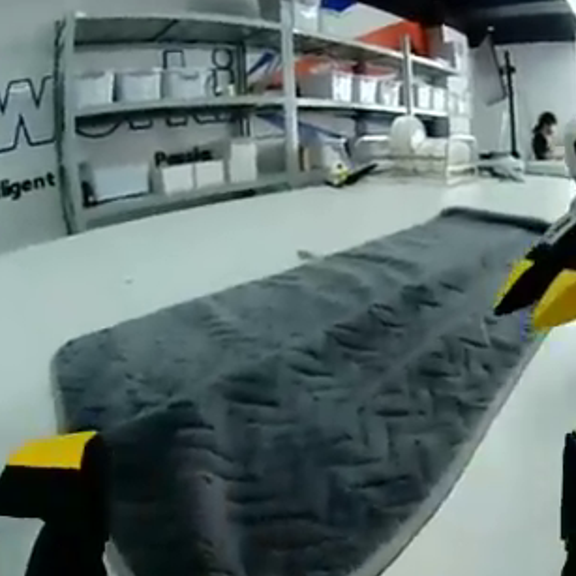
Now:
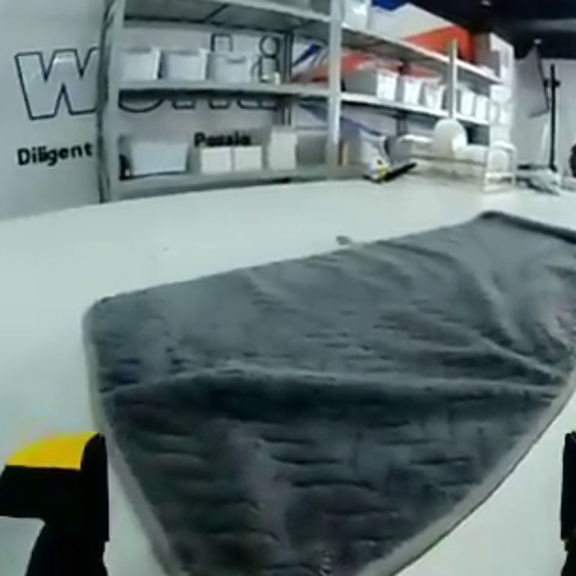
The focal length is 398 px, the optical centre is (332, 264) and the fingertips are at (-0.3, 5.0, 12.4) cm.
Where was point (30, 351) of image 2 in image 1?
[4, 402]
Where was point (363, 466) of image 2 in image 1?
[310, 496]
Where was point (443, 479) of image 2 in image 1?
[387, 500]
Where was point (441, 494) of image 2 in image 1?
[387, 515]
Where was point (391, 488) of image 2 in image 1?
[336, 517]
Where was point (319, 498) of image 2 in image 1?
[270, 533]
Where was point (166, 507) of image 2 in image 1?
[133, 554]
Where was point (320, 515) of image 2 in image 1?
[270, 552]
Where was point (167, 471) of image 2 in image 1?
[132, 519]
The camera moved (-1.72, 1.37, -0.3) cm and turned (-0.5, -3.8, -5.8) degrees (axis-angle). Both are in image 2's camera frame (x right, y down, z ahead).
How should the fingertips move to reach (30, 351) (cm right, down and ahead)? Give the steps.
In image 1: (4, 402)
Lens distortion: too large to triangulate
Depth ~ 23.6 cm
Right of the camera ~ -23.2 cm
Down from the camera ~ 6.7 cm
From the fingertips = (right, down, depth) - fingertips = (-23.2, 6.7, 23.6) - (-0.3, 5.0, 12.4) = (-22.9, 1.7, 11.2) cm
Would the fingertips close on that exact spot? no
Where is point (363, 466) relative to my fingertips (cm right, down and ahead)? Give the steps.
In image 1: (310, 496)
Lens distortion: too large to triangulate
Depth ~ 16.2 cm
Right of the camera ~ 1.4 cm
Down from the camera ~ 9.0 cm
From the fingertips = (right, down, depth) - fingertips = (1.4, 9.0, 16.2) - (-0.3, 5.0, 12.4) = (1.7, 4.0, 3.8) cm
Would the fingertips close on that exact spot? no
